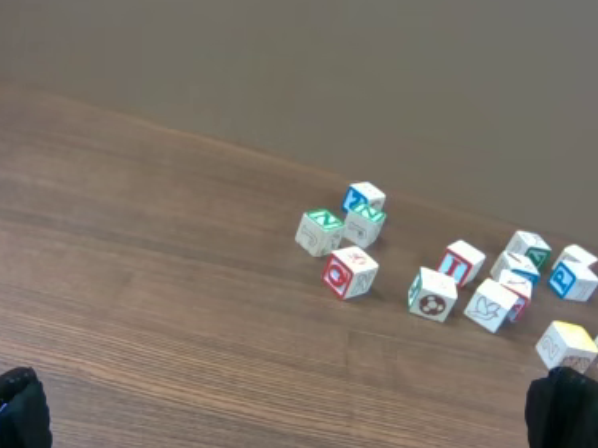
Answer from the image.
how far r the fingers from the pale wooden cube at (434, 290)
(in cm) Digits only.
34.4

